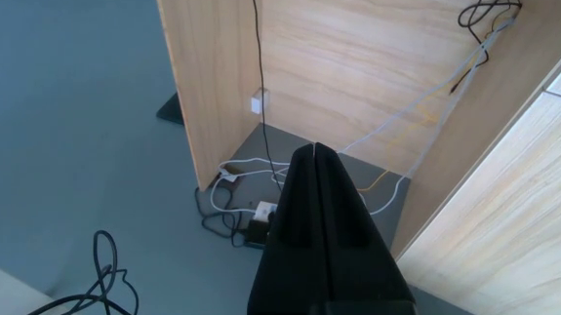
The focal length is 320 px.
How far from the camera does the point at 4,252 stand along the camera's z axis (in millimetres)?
1091

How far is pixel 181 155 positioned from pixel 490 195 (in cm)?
110.2

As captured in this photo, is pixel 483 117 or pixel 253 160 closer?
pixel 483 117

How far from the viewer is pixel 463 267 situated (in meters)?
0.891

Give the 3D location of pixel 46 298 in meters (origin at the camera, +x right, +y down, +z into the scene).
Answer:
(-0.665, 0.404, 0.948)

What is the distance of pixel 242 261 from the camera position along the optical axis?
1.093m

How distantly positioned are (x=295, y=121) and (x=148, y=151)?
2.061 feet

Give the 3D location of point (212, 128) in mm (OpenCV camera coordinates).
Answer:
(-227, -97, 1123)

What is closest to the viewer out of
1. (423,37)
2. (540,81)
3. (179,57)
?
(540,81)

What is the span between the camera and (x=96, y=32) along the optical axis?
189.1 cm

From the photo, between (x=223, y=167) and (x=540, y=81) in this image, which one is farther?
(x=223, y=167)

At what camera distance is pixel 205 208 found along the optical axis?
1.217 metres

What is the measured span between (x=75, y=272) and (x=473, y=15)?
1.409 metres

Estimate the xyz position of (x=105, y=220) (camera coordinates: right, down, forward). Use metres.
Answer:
(-0.615, 0.227, 1.174)

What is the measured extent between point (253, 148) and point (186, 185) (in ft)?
1.028

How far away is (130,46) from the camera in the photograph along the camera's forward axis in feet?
5.982

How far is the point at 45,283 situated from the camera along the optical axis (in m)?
1.033

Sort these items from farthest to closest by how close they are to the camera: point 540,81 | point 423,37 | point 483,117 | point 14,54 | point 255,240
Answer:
point 14,54
point 255,240
point 423,37
point 483,117
point 540,81

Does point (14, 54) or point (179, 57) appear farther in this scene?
point (14, 54)

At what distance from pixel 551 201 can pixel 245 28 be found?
935mm

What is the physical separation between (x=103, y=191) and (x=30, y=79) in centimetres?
83.0

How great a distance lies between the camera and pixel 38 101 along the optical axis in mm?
1537

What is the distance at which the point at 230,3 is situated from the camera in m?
0.944
